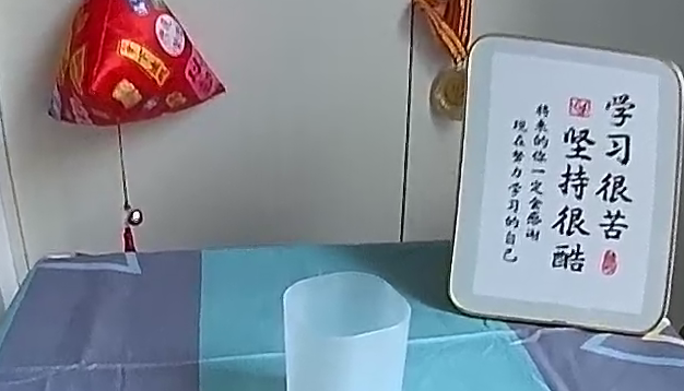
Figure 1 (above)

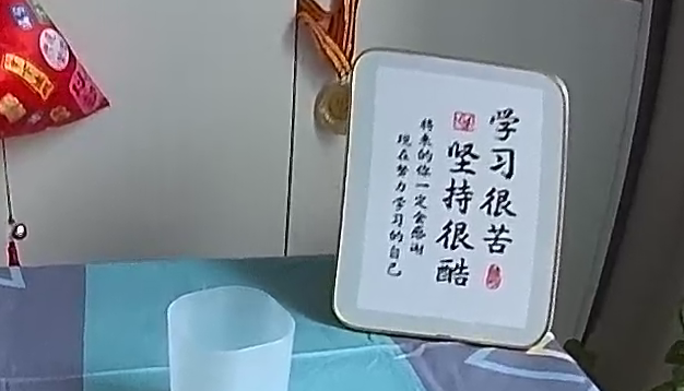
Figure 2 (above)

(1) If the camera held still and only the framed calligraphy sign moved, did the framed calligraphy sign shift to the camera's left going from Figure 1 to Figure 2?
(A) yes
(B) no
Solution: A
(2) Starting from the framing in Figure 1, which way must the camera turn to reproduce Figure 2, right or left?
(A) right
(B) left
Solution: A
